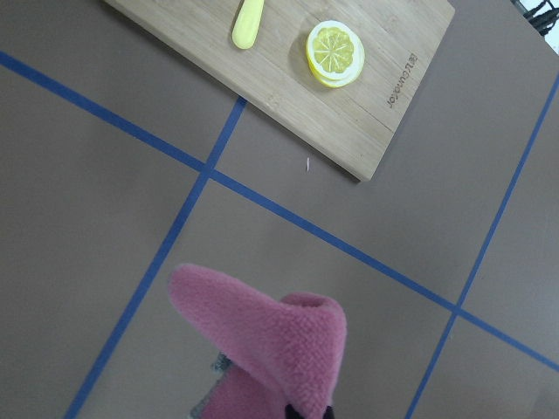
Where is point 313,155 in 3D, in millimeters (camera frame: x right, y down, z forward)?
(36, -61, 445)

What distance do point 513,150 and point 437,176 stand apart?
14.2 cm

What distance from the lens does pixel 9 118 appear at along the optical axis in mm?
330

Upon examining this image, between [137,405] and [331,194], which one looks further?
[331,194]

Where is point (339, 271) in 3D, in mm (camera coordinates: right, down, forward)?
(69, 70, 472)

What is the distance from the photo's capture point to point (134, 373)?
0.390 metres

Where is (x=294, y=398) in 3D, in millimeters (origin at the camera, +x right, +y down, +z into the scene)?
(5, 66, 142)

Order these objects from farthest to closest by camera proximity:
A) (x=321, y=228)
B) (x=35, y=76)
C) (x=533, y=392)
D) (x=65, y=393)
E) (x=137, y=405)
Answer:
(x=533, y=392) > (x=321, y=228) > (x=137, y=405) > (x=65, y=393) > (x=35, y=76)

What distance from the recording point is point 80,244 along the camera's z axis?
0.361m

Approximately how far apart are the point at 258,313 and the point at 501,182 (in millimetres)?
522

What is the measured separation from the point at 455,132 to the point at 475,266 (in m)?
0.187

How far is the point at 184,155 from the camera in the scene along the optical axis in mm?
390

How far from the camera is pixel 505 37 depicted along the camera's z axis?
0.542 m

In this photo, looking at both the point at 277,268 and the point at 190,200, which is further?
the point at 277,268

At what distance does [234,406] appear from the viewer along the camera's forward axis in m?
0.178

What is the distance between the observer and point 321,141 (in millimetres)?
431

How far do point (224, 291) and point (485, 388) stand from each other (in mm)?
576

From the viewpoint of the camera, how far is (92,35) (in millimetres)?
349

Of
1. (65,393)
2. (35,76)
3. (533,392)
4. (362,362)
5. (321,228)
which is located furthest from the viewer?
(533,392)

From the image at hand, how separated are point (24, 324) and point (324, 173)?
321 millimetres

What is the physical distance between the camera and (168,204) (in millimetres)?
387

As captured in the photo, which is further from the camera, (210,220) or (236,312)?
(210,220)

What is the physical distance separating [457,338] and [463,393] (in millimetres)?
86
